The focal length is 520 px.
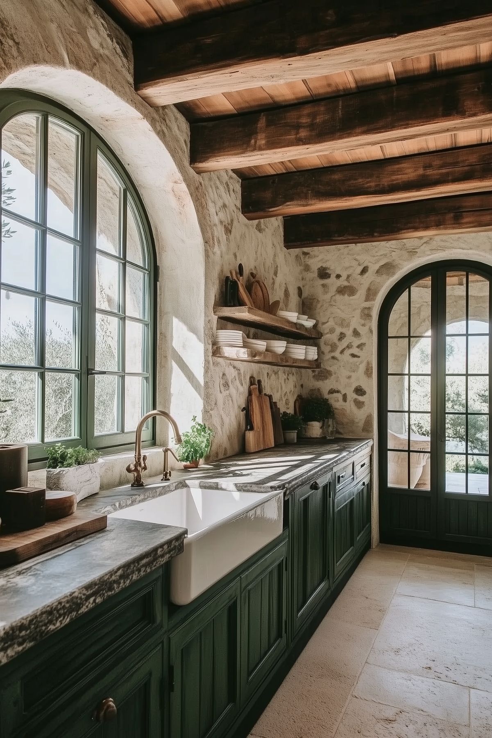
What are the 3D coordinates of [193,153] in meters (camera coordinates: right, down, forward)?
(-0.30, -1.24, 2.96)

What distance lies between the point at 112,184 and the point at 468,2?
1786 mm

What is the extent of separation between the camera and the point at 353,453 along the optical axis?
12.6 feet

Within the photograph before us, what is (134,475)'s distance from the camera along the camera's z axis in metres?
2.44

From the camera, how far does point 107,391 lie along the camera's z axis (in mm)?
2664

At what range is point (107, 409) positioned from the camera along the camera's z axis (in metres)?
2.66

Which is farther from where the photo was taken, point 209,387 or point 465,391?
point 465,391

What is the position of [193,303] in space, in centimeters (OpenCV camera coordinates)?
(-32, -39, 309)

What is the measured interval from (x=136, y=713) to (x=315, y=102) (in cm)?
280

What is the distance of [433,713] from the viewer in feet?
7.56

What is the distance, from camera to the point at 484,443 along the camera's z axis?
177 inches

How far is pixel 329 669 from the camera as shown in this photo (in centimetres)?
266

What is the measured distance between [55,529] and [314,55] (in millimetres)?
1960

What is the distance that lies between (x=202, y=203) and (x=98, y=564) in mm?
2373

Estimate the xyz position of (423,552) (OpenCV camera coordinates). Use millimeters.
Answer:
(1557, 1610, 4512)

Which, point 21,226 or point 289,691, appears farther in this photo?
point 289,691

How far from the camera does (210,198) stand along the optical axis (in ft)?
10.6

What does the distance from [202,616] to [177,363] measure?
1675mm

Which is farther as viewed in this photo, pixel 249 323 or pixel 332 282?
pixel 332 282

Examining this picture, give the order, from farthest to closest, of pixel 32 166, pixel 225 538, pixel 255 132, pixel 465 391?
pixel 465 391
pixel 255 132
pixel 32 166
pixel 225 538

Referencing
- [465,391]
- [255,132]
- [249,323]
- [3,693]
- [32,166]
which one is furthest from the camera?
[465,391]

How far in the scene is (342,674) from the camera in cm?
261

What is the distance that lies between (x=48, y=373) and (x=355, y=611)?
8.05ft
